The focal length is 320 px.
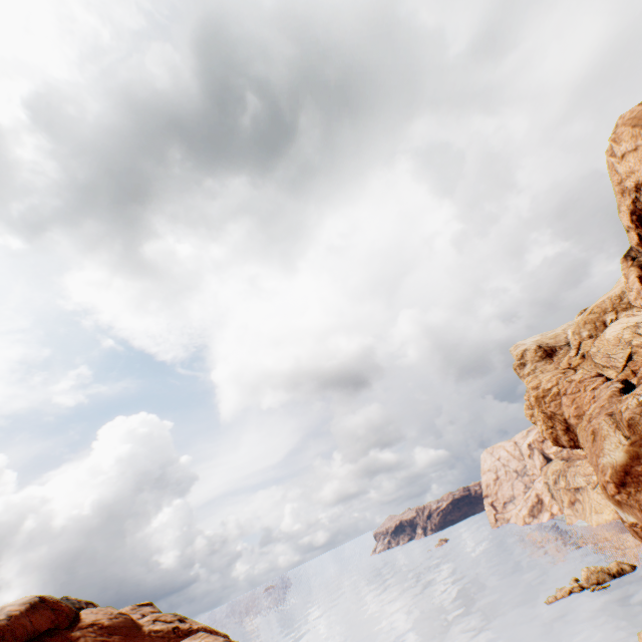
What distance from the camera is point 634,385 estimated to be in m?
23.2

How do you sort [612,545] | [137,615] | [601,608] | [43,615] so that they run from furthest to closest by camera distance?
1. [612,545]
2. [601,608]
3. [137,615]
4. [43,615]

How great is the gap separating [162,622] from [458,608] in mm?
78723

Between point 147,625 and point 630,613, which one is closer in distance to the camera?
point 147,625

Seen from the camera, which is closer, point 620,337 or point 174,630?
point 174,630

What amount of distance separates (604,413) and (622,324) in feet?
143

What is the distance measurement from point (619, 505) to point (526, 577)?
7973 cm

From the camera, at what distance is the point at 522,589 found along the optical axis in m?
71.6

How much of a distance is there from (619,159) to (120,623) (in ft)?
151

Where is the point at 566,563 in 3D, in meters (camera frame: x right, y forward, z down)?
(56.25, 73.62, 55.56)

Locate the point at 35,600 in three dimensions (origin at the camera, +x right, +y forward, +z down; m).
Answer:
(-21.45, 24.12, 21.00)

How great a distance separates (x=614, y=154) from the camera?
15.5 m

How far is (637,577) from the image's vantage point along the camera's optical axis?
55.9 m

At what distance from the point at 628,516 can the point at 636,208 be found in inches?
758

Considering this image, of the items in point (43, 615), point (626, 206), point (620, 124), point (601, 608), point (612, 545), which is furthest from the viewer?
point (612, 545)

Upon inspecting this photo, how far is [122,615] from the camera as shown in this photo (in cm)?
2731

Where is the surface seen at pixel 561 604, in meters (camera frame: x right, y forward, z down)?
(43.99, 58.78, 51.89)

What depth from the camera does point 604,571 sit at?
196 feet

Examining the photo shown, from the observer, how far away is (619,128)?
50.9ft

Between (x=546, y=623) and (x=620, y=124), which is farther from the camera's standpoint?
(x=546, y=623)

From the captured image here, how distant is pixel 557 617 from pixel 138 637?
223ft

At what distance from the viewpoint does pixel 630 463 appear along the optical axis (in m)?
19.8

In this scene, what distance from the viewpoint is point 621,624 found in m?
46.7
